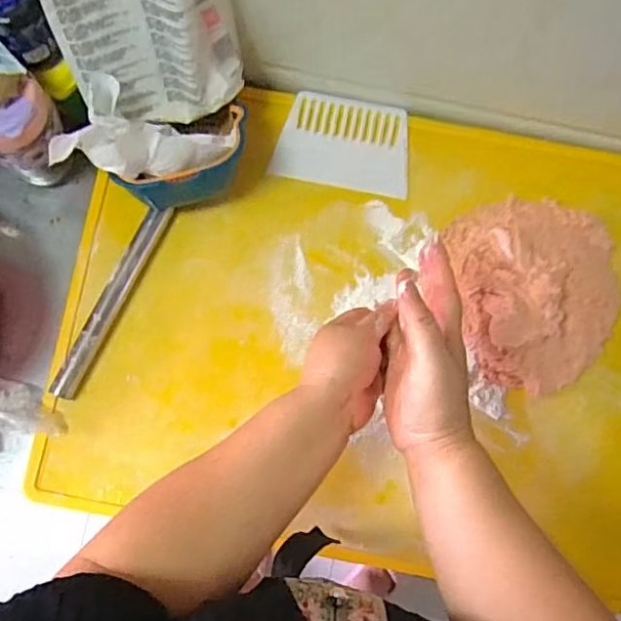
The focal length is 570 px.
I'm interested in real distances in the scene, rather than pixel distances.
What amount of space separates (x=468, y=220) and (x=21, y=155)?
0.469 m

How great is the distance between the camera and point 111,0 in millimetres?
556

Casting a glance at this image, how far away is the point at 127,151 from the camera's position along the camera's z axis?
21.60 inches

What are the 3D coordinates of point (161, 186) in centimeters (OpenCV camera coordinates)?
(-15.2, -12.0, 60.7)

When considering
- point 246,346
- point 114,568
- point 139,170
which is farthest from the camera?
point 246,346

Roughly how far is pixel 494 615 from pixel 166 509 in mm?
227

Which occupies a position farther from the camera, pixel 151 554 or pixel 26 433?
pixel 26 433

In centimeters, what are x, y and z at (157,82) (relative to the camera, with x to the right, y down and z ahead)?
(-15.1, -21.6, 60.6)

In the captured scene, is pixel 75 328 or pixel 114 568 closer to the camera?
pixel 114 568

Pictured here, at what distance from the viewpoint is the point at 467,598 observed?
36.7 centimetres

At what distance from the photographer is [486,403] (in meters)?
0.616

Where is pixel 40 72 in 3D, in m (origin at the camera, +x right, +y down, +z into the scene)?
(-0.264, -0.224, 0.599)

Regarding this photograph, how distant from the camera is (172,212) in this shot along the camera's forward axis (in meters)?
0.651

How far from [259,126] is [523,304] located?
348mm

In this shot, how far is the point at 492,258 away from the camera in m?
0.627

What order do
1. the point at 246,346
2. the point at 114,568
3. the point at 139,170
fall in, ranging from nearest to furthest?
the point at 114,568
the point at 139,170
the point at 246,346

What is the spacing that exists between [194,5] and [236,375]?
0.343 m

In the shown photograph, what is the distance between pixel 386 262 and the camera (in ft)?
2.158

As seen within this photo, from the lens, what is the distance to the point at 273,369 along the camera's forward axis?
2.059 ft

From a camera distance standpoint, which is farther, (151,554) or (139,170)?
(139,170)

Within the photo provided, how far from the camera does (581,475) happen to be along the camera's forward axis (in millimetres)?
607

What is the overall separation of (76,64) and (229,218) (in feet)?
0.652

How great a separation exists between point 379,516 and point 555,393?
0.231 meters
